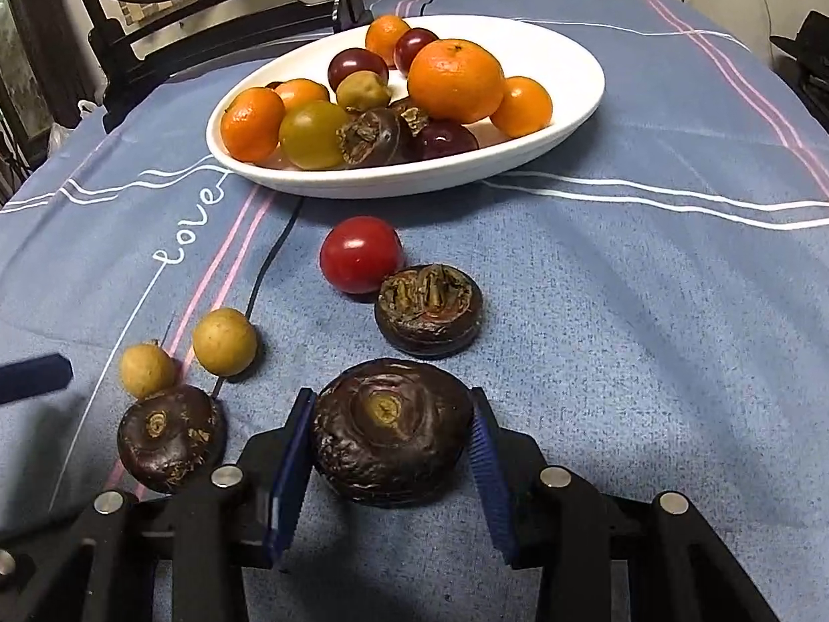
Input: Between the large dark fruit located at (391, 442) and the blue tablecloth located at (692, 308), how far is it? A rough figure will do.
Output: 123 millimeters.
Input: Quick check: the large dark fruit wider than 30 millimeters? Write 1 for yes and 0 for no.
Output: 1
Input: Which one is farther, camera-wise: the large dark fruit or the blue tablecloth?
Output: The blue tablecloth.
